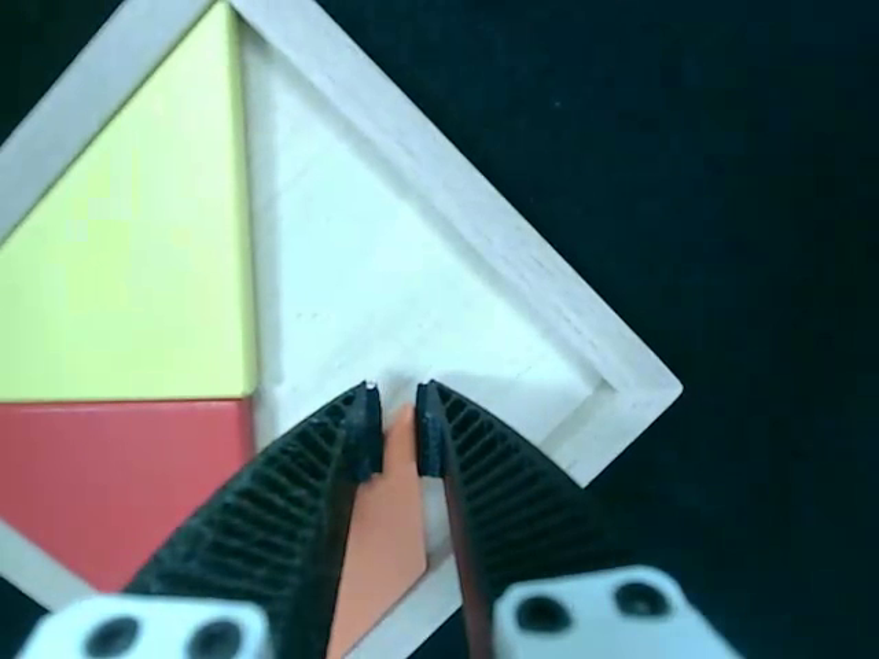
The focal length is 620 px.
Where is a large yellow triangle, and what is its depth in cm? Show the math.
Location: (124, 262)
Edges: (34, 208), (243, 202)
Span in the image = √((243 − 34)² + (208 − 202)²) = 209 px
Actual span ≈ 3.9 cm
Depth = focal length × actual span / span in the image = 620 × 3.9 / 209 = 11.6 cm
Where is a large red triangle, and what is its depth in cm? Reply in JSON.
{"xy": [110, 482], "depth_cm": 13.2}
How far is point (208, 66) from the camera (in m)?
0.115
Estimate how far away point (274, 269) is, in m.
0.128
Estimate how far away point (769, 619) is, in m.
0.151
